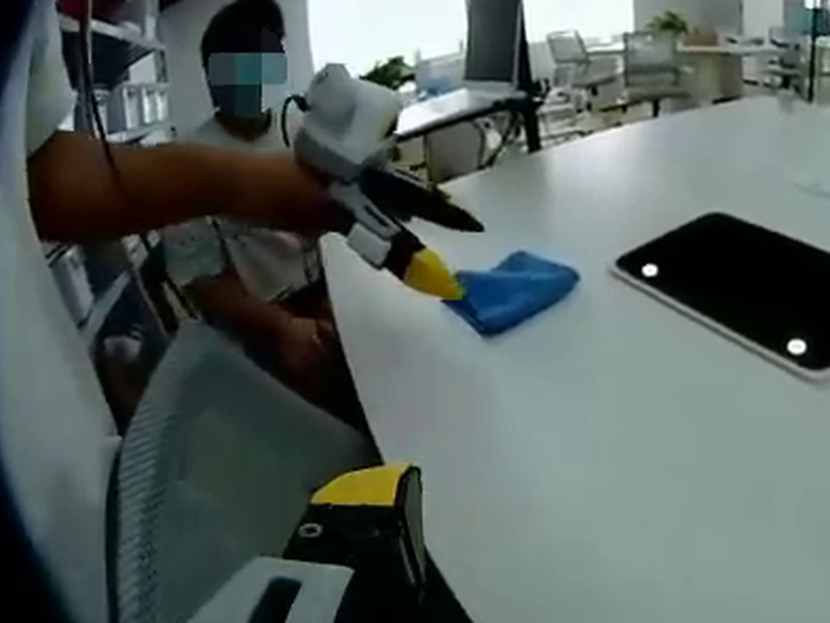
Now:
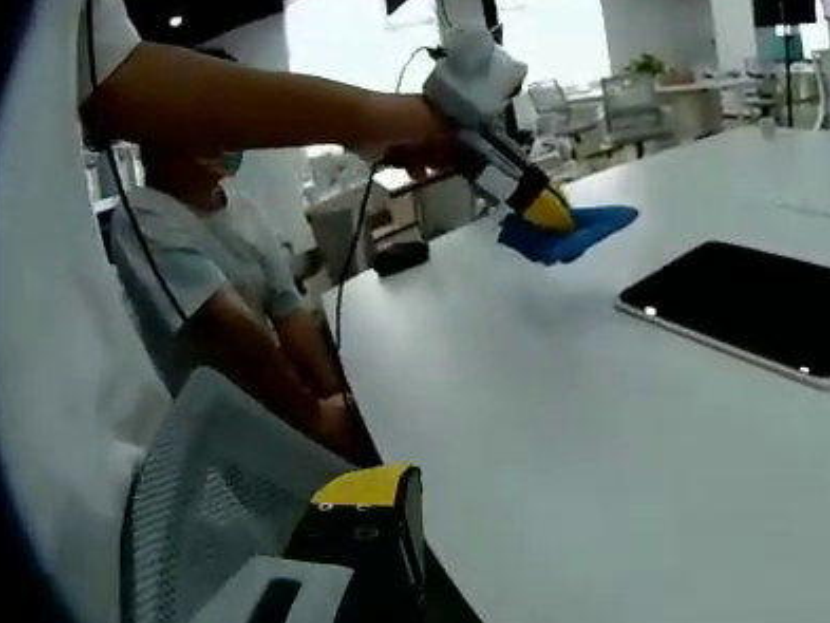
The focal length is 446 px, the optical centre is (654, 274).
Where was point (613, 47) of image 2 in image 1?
[639, 1]
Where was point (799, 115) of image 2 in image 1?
[820, 88]
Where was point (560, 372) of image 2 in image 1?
[550, 337]
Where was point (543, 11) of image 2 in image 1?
out of view
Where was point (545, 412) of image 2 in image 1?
[531, 378]
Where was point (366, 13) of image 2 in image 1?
out of view
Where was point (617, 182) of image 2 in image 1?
[627, 142]
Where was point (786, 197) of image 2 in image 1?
[797, 174]
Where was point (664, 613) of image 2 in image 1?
[627, 596]
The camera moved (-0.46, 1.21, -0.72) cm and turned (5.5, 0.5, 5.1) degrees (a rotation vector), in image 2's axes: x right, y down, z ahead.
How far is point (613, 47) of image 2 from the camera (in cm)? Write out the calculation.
Match in image 1: (639, 1)
Lens distortion: too large to triangulate
Depth: about 506.2 cm
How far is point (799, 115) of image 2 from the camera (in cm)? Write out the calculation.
Match in image 1: (820, 88)
Lens distortion: too large to triangulate
Depth: about 415.4 cm
